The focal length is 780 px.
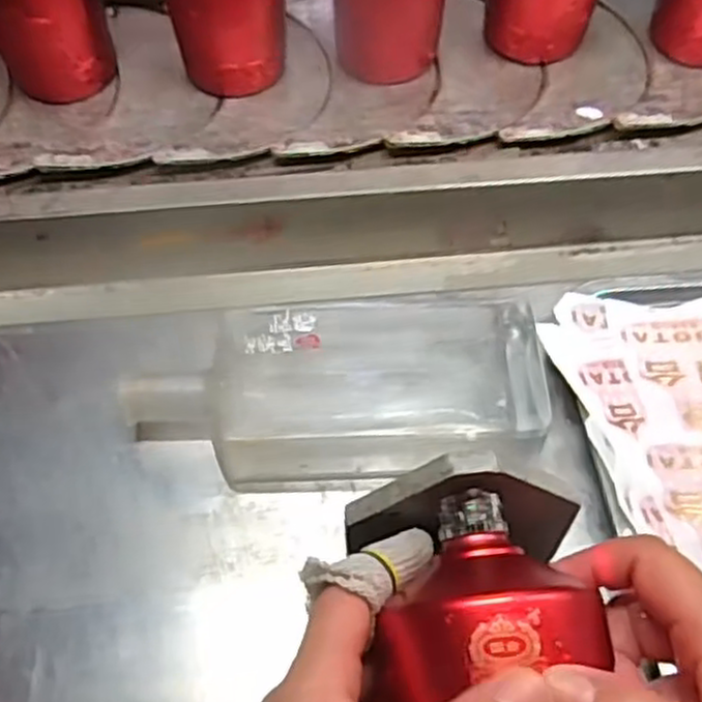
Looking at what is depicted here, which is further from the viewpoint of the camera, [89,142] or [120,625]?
[89,142]

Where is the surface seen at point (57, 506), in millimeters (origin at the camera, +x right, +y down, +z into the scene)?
(-163, 87, 429)

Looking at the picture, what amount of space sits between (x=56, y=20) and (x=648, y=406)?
450mm

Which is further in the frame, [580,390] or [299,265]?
[299,265]

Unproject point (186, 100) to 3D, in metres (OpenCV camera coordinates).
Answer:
(-0.119, -0.180, 0.574)

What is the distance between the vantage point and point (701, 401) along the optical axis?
454 mm

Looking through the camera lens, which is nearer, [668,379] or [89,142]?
[668,379]

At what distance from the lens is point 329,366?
0.423m

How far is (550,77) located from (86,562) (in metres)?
0.459

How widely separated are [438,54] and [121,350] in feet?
1.059

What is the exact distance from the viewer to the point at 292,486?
1.426 feet

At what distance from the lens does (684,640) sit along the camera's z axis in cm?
26.1

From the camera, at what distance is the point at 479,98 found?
0.570m

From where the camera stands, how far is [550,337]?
17.99 inches

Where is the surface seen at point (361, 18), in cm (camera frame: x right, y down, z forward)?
(0.7, -22.8, 55.2)

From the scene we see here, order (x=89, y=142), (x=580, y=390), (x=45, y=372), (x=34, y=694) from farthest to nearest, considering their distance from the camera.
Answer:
(x=89, y=142) > (x=45, y=372) > (x=580, y=390) > (x=34, y=694)

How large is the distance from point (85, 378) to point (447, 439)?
0.228 metres

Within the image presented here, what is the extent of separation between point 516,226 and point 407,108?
0.116 meters

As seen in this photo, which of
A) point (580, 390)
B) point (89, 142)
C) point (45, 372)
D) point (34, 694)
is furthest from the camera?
point (89, 142)

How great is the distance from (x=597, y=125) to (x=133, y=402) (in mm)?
361

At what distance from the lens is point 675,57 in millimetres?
594

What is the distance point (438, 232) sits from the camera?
0.545 meters

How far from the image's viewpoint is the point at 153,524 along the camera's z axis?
1.386 feet
